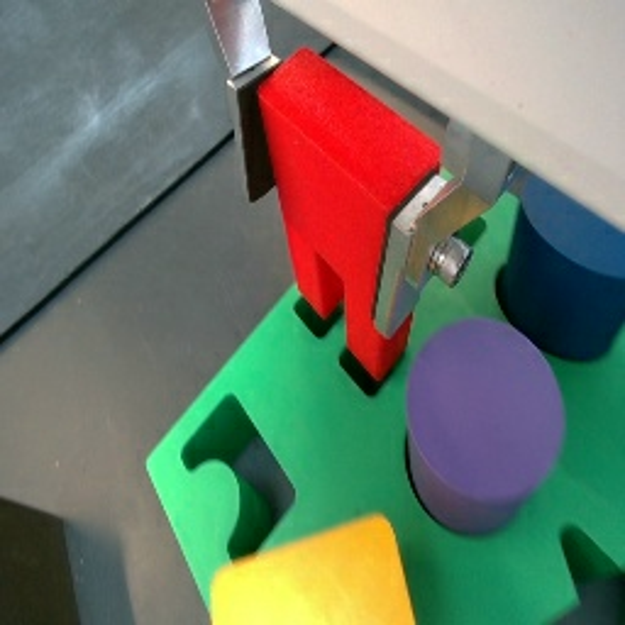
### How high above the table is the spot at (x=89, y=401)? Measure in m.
0.000 m

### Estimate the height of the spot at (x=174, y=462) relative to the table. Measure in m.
0.049 m

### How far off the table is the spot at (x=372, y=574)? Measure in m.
0.099 m

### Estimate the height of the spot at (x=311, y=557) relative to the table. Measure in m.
0.099 m

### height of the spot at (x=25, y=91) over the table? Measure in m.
0.090 m

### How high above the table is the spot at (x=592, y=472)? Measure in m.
0.049 m

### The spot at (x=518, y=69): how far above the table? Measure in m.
0.189 m

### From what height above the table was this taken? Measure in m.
0.232 m

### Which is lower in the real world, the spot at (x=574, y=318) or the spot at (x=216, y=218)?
the spot at (x=216, y=218)

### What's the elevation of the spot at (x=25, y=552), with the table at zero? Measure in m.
0.034 m

